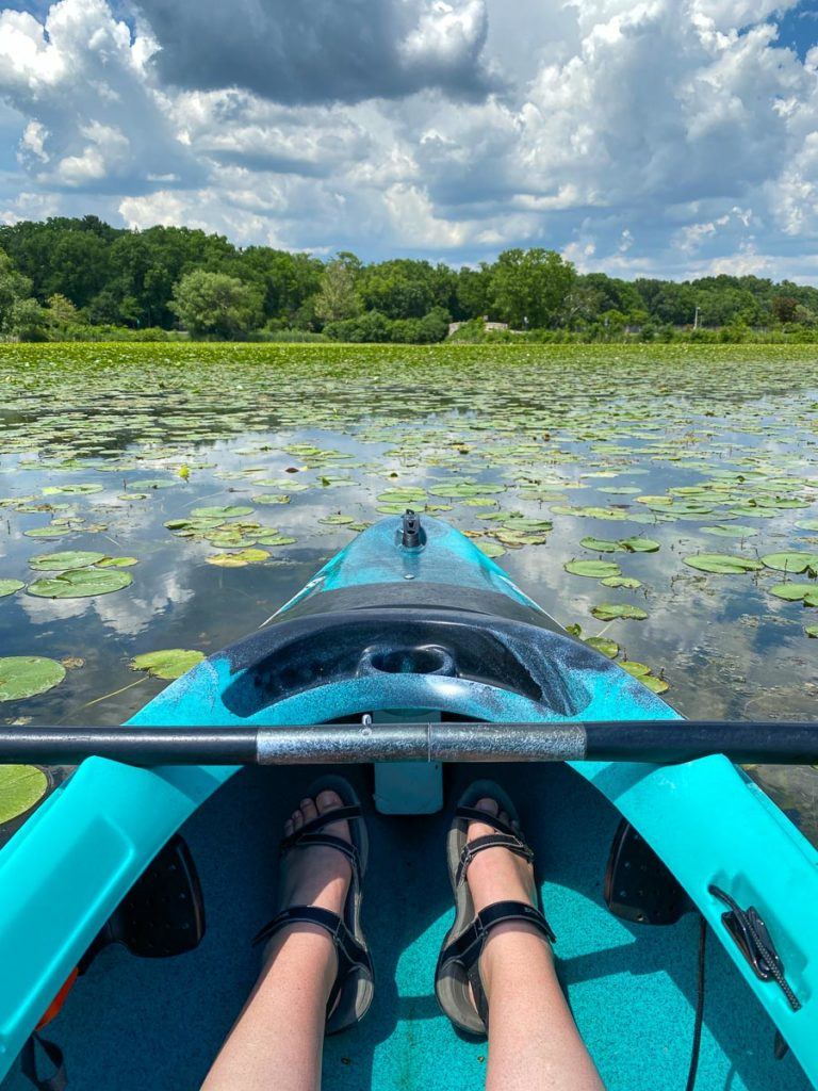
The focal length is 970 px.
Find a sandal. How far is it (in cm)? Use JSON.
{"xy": [338, 927], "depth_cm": 93.2}
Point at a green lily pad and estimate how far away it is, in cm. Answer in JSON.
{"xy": [80, 584], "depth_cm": 199.6}
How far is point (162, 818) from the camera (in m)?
0.81
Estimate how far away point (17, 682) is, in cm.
154.4
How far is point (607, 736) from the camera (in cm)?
78.3
